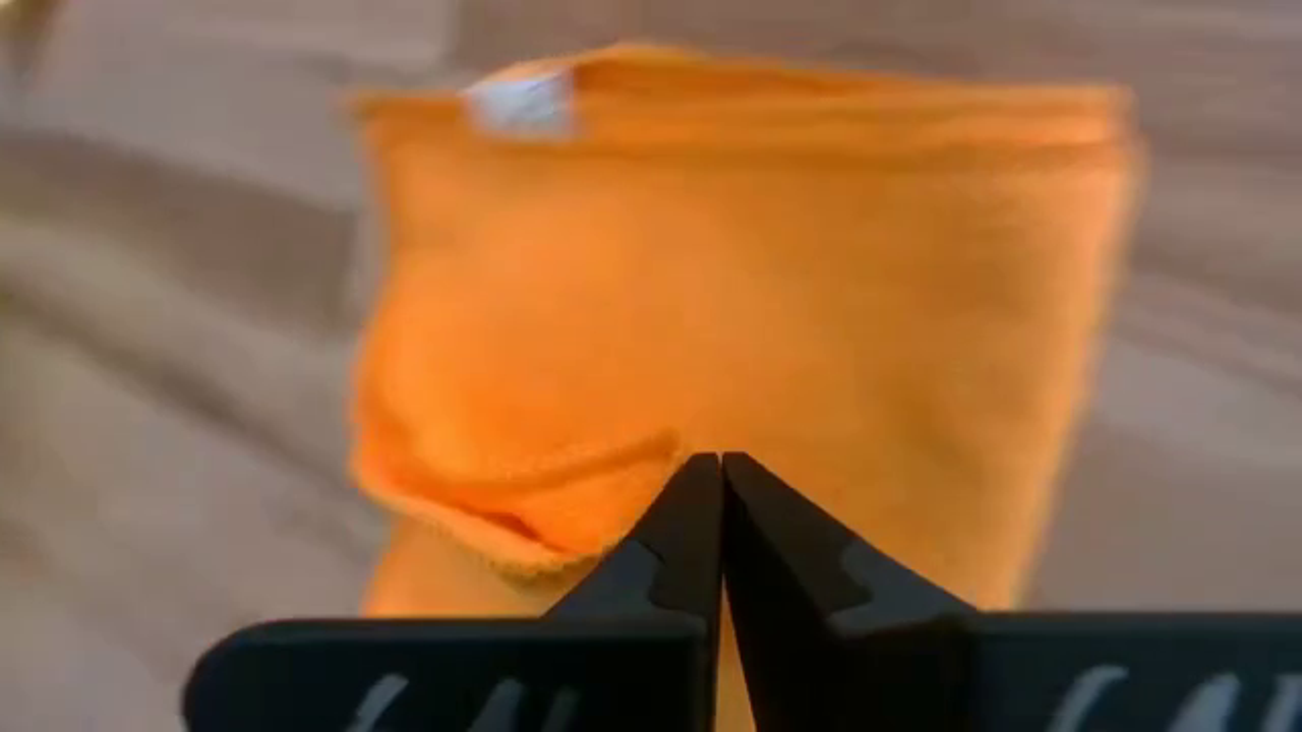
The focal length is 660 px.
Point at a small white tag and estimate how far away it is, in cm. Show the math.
Position in the image: (521, 108)
Endpoints: (518, 80), (521, 135)
Span in pixels = √((521 - 518)² + (135 - 80)²) = 55 px
Actual span ≈ 1.3 cm
Distance = focal length · actual span / span in pixels = 660 · 1.3 / 55 = 15.6 cm
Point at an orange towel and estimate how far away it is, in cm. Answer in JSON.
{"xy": [770, 261], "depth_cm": 14.2}
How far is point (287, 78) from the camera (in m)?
0.210
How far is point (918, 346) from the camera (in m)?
0.130
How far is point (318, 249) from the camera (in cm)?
20.5
